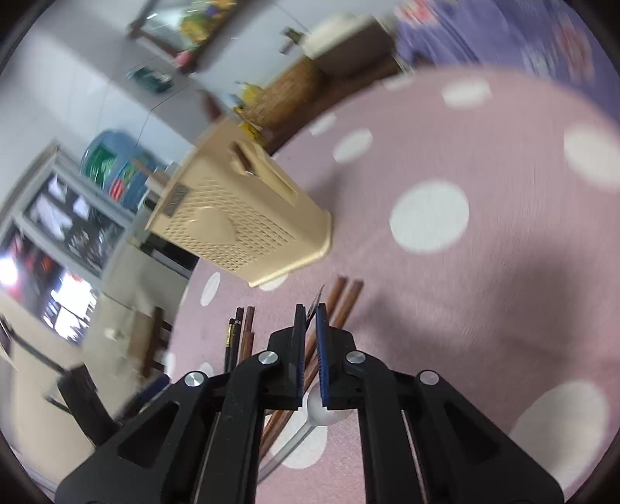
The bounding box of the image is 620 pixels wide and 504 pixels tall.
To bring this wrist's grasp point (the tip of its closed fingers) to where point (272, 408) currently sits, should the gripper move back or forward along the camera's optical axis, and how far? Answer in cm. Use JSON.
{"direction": "back", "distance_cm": 6.6}

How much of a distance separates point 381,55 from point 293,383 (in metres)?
0.71

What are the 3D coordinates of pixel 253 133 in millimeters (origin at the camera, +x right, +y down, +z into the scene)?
(-268, -565, 1026)

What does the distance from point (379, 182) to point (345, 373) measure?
0.21 meters

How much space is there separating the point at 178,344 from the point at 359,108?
58.2 centimetres

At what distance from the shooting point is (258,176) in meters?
0.18

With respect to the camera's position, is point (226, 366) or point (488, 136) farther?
point (226, 366)

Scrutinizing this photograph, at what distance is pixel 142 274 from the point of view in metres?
0.97

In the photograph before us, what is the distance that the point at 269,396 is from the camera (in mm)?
62

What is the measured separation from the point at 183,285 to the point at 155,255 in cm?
21.8

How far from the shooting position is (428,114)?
235mm

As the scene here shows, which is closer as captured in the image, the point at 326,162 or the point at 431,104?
the point at 431,104

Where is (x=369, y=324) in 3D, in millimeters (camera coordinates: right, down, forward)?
(43, 53, 160)

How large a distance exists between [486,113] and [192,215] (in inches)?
12.34

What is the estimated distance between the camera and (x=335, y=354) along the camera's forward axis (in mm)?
80

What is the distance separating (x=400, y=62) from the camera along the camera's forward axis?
0.46m

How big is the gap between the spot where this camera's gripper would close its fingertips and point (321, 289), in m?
0.08

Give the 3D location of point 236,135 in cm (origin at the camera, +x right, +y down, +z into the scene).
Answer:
(-6.1, -9.6, 17.5)

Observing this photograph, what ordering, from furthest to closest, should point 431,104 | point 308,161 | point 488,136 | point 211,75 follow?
point 211,75
point 308,161
point 431,104
point 488,136

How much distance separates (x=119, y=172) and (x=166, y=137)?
0.26 meters

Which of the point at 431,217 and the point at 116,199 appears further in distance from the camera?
the point at 116,199

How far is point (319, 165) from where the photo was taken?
0.36 meters

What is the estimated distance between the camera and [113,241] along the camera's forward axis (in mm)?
937

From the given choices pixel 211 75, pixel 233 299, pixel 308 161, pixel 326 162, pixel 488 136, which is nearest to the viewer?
pixel 488 136

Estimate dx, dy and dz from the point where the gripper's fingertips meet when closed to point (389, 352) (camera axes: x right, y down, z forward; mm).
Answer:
(51, 29, 8)

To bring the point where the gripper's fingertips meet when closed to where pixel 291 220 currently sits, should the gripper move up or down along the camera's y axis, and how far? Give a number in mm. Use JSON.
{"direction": "up", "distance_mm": 62}

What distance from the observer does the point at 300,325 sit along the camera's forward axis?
99 mm
